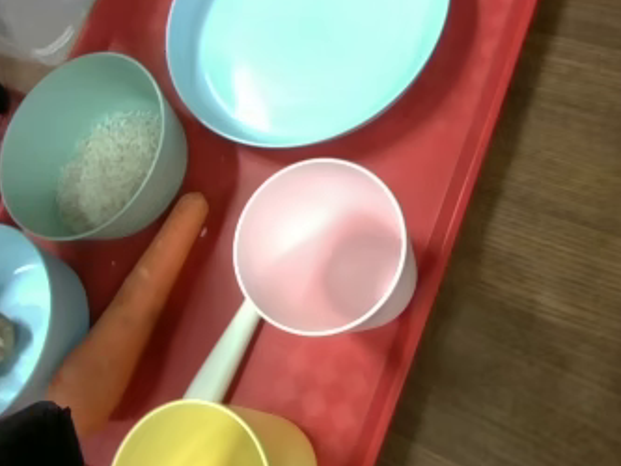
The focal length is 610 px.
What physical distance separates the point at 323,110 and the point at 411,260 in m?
0.133

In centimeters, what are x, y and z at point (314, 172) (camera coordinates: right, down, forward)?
(0.2, -2.6, 26.3)

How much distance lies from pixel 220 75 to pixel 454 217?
186 millimetres

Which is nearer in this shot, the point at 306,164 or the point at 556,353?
the point at 306,164

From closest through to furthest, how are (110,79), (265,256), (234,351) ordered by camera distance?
1. (265,256)
2. (234,351)
3. (110,79)

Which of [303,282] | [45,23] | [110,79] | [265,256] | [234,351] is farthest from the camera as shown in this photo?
[45,23]

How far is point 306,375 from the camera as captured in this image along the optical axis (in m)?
0.330

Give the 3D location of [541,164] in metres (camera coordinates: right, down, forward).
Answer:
(0.124, -0.036, 0.313)

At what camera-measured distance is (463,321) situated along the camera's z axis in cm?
30.9

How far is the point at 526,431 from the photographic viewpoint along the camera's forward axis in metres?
0.286

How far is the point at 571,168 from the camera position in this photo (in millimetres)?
307

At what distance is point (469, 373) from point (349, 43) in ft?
0.677

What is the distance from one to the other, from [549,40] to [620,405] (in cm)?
19.7

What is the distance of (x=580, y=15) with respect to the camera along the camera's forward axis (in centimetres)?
32.5

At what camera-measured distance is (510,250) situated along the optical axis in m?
0.309

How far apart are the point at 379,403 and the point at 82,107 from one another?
27.1 centimetres

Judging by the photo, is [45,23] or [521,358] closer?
[521,358]

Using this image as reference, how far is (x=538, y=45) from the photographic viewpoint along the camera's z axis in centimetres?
32.9

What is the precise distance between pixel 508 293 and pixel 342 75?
16.3 cm

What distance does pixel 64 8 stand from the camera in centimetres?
43.9

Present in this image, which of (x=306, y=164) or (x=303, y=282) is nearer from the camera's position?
(x=306, y=164)

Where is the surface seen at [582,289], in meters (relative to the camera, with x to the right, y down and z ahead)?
(0.135, 0.028, 0.291)

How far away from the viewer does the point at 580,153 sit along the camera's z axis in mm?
307
